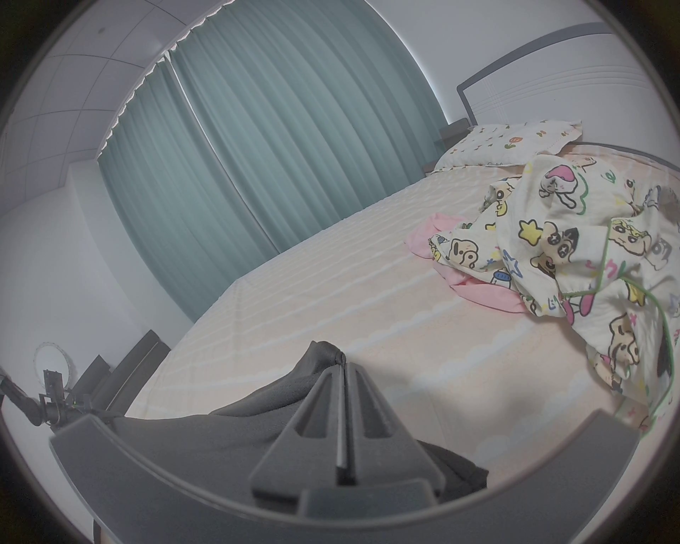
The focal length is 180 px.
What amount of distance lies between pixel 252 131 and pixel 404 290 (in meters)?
1.599

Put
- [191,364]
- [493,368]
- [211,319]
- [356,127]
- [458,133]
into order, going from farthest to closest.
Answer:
[356,127] > [458,133] > [211,319] > [191,364] > [493,368]

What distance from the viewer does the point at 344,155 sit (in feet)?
4.059

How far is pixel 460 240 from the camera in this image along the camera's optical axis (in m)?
0.185

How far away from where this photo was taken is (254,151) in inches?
47.08

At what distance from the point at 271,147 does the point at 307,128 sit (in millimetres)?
305

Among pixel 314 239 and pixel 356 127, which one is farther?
pixel 356 127

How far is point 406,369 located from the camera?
0.165 metres

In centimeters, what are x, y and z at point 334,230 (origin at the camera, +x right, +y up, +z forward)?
(-2.8, 21.5, 94.4)

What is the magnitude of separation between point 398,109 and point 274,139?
97.0 centimetres

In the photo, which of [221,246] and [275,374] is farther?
[221,246]

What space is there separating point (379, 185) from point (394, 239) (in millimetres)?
1087

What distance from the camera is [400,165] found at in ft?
4.157

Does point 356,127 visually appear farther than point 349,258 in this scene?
Yes

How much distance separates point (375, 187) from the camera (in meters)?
1.340

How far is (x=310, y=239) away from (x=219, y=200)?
1019 millimetres

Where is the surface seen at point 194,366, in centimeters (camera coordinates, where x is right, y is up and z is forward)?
(-41.7, -27.2, 40.9)

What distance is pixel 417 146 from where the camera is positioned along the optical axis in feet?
3.947

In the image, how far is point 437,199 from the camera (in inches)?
20.48

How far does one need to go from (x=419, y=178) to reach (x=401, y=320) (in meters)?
1.473

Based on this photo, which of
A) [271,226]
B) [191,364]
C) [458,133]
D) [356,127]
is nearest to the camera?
[191,364]

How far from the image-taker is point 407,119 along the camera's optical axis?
1.103 metres

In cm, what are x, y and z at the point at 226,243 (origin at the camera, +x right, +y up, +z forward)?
(-106.8, 27.4, 155.5)
